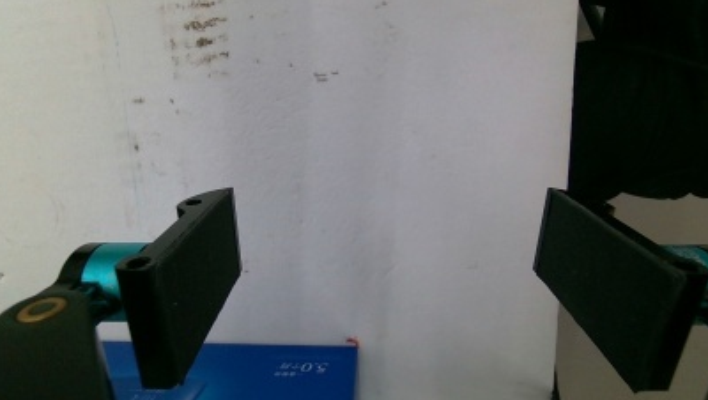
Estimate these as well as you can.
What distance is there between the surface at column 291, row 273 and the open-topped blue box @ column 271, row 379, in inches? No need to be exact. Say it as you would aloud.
Three inches.

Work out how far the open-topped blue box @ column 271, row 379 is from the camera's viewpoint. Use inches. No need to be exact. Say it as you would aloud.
Ten inches.

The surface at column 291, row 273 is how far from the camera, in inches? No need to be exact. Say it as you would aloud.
Eleven inches.

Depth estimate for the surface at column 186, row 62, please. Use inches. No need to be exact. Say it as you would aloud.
Ten inches.

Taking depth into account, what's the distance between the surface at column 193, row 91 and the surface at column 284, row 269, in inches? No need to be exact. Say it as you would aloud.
Five inches.

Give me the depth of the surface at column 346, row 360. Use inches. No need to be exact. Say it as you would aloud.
Ten inches.

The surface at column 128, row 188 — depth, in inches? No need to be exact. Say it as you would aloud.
Eleven inches.

